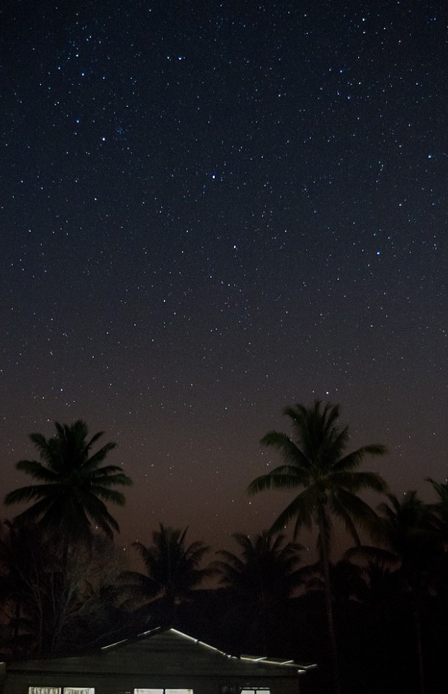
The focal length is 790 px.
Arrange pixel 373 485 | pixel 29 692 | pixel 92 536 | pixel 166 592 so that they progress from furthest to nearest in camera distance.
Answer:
pixel 166 592 → pixel 92 536 → pixel 373 485 → pixel 29 692

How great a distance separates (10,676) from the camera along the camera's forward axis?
21.8 m

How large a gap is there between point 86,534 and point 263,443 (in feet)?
36.0

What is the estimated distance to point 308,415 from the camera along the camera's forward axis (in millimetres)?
37272

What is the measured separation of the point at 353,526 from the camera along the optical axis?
1416 inches

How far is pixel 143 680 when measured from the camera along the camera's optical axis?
2335 centimetres

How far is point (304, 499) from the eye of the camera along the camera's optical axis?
119 feet

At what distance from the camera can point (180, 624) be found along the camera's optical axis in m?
58.9

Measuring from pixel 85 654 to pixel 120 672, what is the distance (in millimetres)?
1318

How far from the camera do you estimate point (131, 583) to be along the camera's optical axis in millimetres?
56183

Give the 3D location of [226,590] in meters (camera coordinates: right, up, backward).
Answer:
(0.21, -18.27, -58.24)

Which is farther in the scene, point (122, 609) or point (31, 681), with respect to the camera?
point (122, 609)

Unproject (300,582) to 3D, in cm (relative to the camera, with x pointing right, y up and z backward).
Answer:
(552, -1705, -5630)

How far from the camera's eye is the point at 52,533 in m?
41.1

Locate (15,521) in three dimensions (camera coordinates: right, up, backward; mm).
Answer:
(-10743, -9041, -40217)

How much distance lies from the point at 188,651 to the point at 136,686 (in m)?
1.88

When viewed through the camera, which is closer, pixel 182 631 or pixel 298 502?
pixel 182 631

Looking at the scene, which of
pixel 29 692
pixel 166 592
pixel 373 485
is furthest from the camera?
pixel 166 592

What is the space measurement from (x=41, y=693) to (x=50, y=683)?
0.35m

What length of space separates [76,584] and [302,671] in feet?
63.4

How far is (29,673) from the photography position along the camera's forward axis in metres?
22.0

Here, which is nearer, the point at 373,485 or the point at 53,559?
the point at 373,485

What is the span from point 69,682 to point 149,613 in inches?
1462
